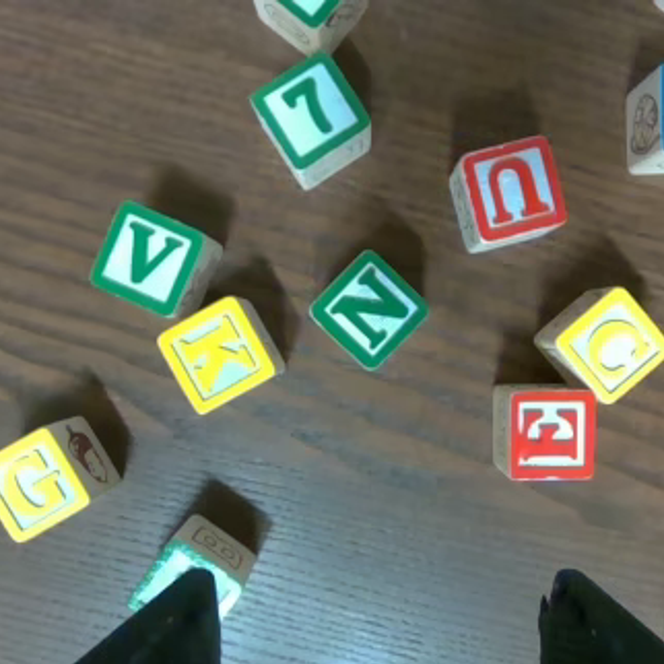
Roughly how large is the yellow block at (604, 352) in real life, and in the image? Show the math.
Actual span ≈ 3.1 cm
Edges: (577, 376), (648, 315)
Span in pixels = √((648 − 577)² + (376 − 315)²) = 94 px
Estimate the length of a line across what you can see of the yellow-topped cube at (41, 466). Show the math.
Actual span ≈ 2.9 cm
Edges: (24, 438), (70, 514)
Span in pixels = √((70 − 24)² + (514 − 438)²) = 89 px
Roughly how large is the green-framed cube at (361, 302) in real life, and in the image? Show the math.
Actual span ≈ 3.0 cm
Edges: (336, 277), (400, 342)
Span in pixels = √((400 − 336)² + (342 − 277)²) = 91 px
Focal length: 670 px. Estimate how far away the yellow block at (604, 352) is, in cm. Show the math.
Distance from the camera = focal length × actual span ÷ span in pixels = 670 × 3.1 ÷ 94 = 22.1 cm
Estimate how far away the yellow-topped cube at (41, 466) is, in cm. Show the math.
Distance from the camera = focal length × actual span ÷ span in pixels = 670 × 2.9 ÷ 89 = 21.8 cm
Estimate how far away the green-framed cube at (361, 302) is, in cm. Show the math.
Distance from the camera = focal length × actual span ÷ span in pixels = 670 × 3.0 ÷ 91 = 22.1 cm
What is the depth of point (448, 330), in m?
0.25
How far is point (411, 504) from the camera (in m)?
0.26
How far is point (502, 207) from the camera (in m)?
0.22
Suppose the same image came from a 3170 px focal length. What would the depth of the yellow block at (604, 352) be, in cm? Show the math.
Distance from the camera = focal length × actual span ÷ span in pixels = 3170 × 3.1 ÷ 94 = 104.5 cm
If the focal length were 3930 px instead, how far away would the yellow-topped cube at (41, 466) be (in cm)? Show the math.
Distance from the camera = focal length × actual span ÷ span in pixels = 3930 × 2.9 ÷ 89 = 128.1 cm
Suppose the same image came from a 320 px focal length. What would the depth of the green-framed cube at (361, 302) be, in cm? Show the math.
Distance from the camera = focal length × actual span ÷ span in pixels = 320 × 3.0 ÷ 91 = 10.5 cm
